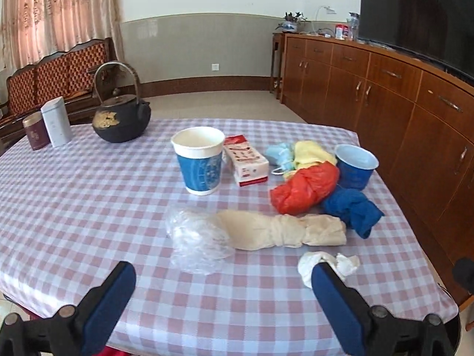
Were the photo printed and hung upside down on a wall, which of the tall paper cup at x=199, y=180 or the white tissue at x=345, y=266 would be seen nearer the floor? the tall paper cup
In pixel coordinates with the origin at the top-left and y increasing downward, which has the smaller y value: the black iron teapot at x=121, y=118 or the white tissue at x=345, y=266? the black iron teapot
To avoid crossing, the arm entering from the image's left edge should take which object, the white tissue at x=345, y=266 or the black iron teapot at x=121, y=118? the black iron teapot
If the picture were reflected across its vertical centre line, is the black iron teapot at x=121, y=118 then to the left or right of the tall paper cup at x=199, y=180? right
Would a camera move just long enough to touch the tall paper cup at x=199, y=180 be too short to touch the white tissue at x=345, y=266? no
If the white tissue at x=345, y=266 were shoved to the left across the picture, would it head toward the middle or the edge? the middle
